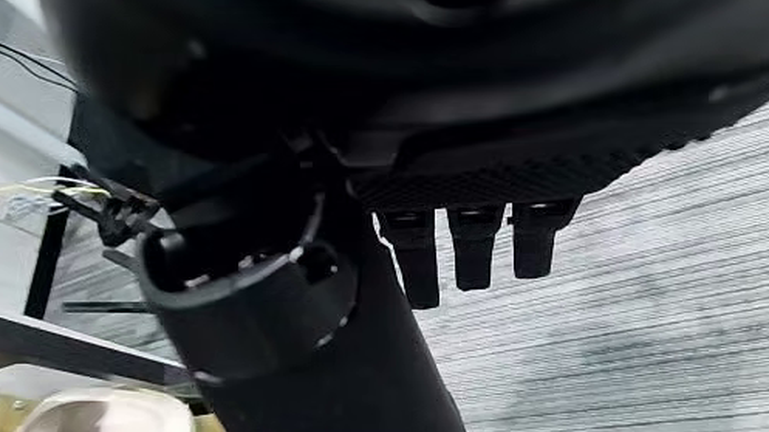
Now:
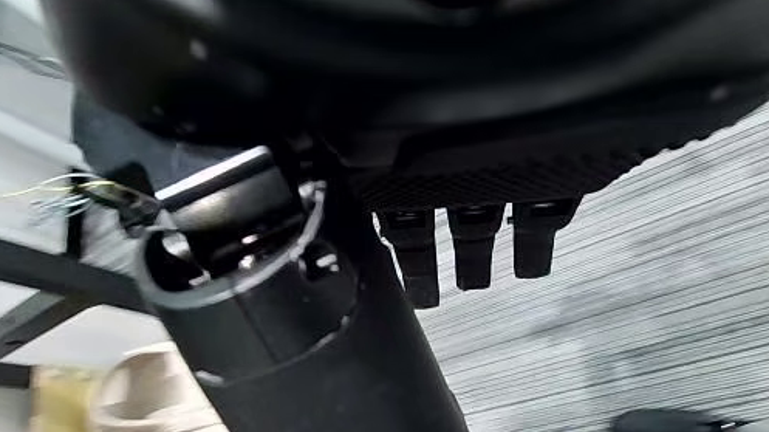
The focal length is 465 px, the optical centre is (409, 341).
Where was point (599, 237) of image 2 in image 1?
[559, 339]
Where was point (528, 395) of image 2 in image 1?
out of view
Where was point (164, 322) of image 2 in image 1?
on the gripper
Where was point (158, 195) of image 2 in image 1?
on the gripper
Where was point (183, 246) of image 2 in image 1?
on the gripper
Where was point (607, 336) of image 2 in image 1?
out of view
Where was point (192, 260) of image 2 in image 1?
on the gripper
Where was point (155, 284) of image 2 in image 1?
on the gripper
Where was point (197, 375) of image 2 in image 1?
on the gripper
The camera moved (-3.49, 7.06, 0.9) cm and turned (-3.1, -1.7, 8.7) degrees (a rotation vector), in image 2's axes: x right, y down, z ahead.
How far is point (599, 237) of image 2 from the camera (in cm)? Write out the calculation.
Match in image 1: (559, 339)
Lens distortion: small
Without the rotation = (559, 339) rotated by (3.1, 1.7, -8.7) degrees = (571, 290)
Disparity in y = 290 − 237 = 53 px
Pixels from centre = 290 − 341 = -51 px
Depth = (focal length × move down − pixels from centre × move ahead) ÷ disparity = (465 × 7.06 − (-51) × 0.9) ÷ 53 = (3282.9 − (-45.9)) ÷ 53 = 3328.8 ÷ 53 = 62.8 cm
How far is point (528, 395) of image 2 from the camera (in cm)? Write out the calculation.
Match in image 1: out of view, so can't triangulate
Depth by eye ≈ 64.6 cm
